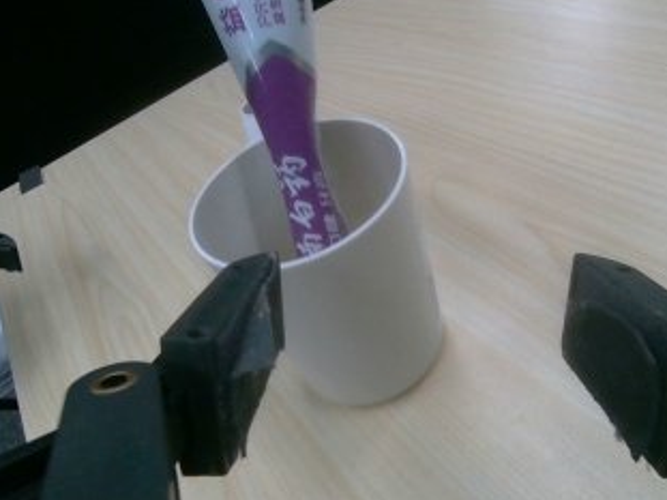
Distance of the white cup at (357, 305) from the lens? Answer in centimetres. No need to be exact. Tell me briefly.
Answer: 15 cm from the camera.
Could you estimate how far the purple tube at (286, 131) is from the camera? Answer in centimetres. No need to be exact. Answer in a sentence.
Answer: It's roughly 15 cm from the lens.
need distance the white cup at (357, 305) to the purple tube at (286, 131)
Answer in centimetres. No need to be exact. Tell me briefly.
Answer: Roughly 6 cm.
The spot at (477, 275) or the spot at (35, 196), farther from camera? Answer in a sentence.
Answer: I think the spot at (35, 196).
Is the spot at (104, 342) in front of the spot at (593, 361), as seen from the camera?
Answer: No
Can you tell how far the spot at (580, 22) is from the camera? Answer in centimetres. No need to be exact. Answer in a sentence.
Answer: The depth is 37 cm.
